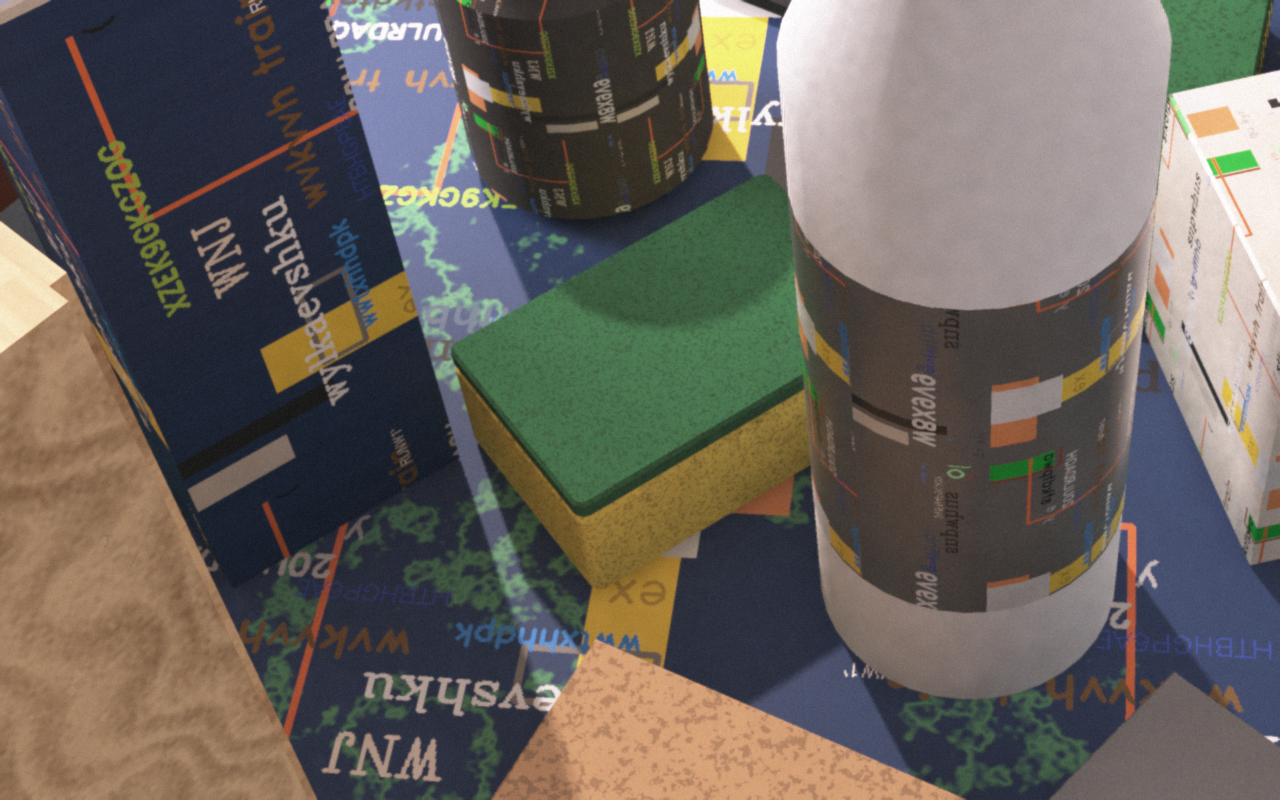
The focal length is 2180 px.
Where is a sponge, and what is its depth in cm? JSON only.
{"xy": [650, 385], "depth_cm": 56.9}
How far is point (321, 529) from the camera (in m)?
0.597
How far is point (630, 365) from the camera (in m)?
0.574
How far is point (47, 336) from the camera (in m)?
0.319
